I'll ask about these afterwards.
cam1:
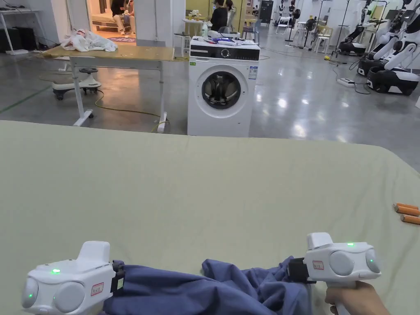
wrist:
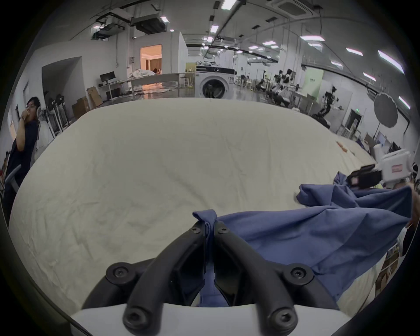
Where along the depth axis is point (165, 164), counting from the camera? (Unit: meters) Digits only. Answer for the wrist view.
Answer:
0.243
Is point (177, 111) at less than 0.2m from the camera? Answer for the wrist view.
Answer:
no
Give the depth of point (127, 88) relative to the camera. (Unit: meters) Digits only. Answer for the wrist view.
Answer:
4.231
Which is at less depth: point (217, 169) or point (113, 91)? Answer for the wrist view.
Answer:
point (217, 169)
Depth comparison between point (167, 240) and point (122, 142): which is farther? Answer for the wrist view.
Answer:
point (122, 142)
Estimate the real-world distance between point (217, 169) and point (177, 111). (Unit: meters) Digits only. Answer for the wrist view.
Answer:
0.374
